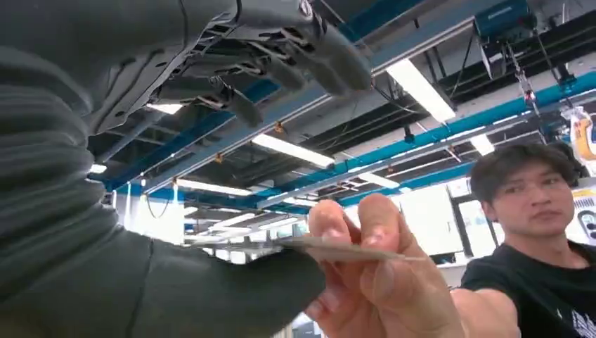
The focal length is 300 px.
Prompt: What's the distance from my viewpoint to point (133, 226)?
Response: roughly 162.1 in

